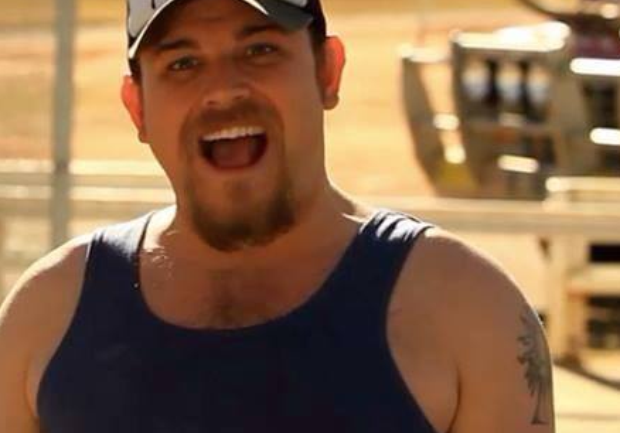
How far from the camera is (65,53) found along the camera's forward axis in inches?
382

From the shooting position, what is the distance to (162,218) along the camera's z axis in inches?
131

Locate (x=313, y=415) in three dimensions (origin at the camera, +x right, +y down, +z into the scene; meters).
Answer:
(0.00, 0.22, 3.01)

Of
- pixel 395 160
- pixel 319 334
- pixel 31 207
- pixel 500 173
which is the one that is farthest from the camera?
pixel 395 160

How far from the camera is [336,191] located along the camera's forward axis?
3202 mm

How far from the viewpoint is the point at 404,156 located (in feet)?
79.0

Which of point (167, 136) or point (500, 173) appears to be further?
point (500, 173)

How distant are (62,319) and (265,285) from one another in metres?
0.25

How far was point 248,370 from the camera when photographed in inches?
120

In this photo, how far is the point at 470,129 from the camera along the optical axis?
1379 cm

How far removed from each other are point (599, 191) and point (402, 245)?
894cm

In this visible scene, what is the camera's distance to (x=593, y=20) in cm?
1354

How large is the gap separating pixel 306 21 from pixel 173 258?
312mm

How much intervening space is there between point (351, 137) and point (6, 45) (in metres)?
4.16

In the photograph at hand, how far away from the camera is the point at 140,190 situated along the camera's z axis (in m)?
13.0

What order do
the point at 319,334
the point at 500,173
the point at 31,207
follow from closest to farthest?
the point at 319,334
the point at 31,207
the point at 500,173

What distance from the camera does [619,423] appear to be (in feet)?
32.4

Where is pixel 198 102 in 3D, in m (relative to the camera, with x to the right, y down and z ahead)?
(-0.12, -0.13, 3.10)

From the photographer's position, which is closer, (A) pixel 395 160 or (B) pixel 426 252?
(B) pixel 426 252

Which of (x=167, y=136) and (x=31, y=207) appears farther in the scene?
(x=31, y=207)

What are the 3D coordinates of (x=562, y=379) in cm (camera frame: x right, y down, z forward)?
(100, 65, 1091)

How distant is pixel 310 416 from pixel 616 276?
8.52 metres

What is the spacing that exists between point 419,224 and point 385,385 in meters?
0.24
